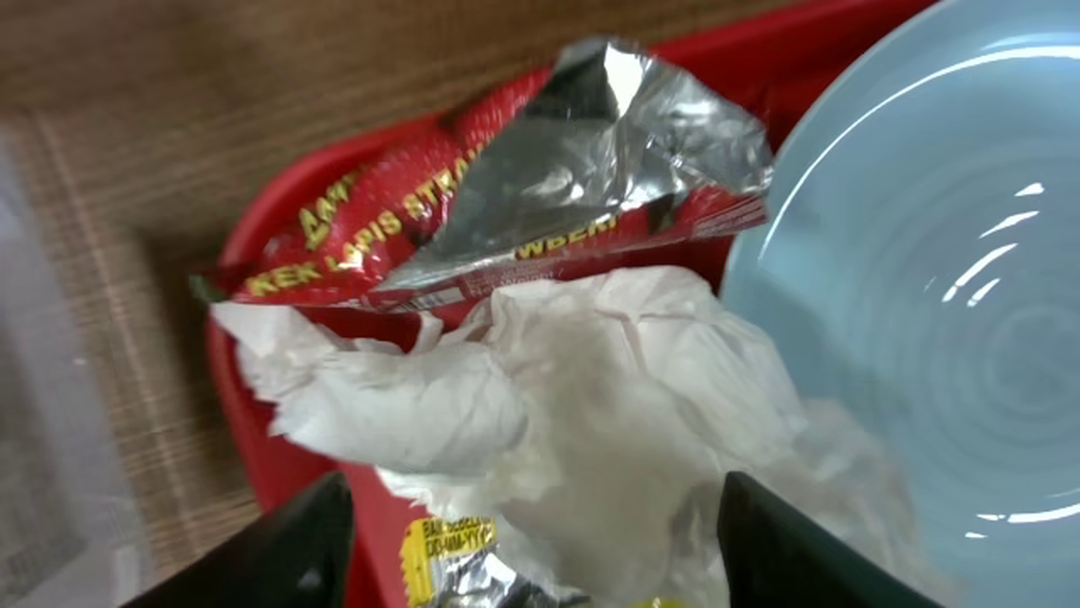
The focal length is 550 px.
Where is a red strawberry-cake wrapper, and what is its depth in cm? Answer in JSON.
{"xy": [601, 162], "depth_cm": 8.7}
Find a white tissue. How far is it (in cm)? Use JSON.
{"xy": [567, 423], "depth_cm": 10.0}
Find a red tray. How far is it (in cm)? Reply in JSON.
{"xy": [770, 59], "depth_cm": 13.1}
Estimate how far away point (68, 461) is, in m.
0.129
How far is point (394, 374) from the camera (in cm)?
9.3
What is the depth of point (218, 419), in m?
0.149
